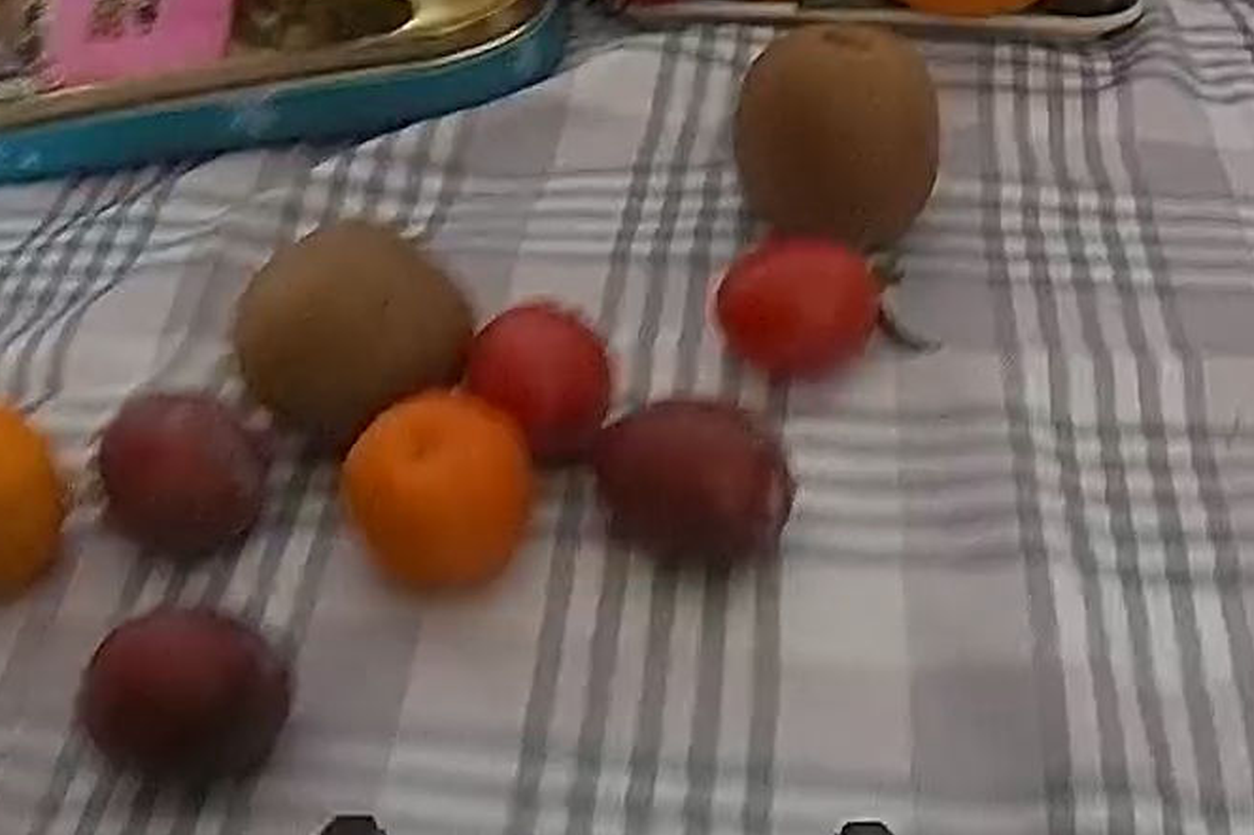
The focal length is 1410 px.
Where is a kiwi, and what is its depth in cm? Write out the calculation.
Location: (352, 318)
Edges: (247, 388), (441, 270)
Apparent span = √((441 − 247)² + (388 − 270)²) = 227 px
Actual span ≈ 5.2 cm
Depth = focal length × actual span ÷ apparent span = 1410 × 5.2 ÷ 227 = 32.3 cm
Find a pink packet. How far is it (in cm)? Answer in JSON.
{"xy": [142, 2], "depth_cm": 43.5}
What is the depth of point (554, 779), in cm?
26.3
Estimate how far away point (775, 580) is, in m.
0.290
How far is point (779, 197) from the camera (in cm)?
35.2
